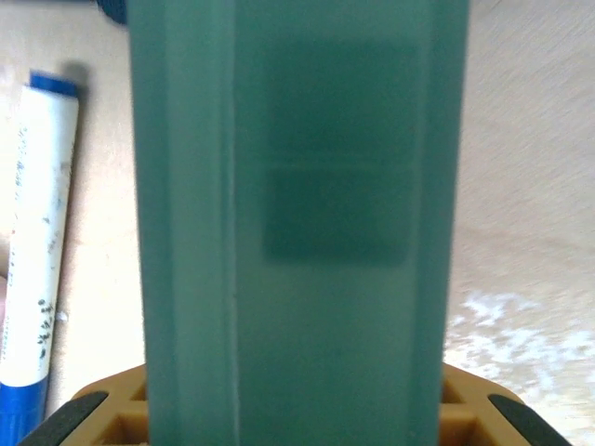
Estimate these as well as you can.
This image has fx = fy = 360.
Question: How far into the scene is point (96, 312), counting from the camera?
Answer: 121 mm

Question: depth check: the table at (525, 186) beyond the green book at (297, 204)? Reply YES or NO.
Answer: YES

Question: Point (0, 215) and point (332, 249): which of them is farther from the lens?
Answer: point (0, 215)

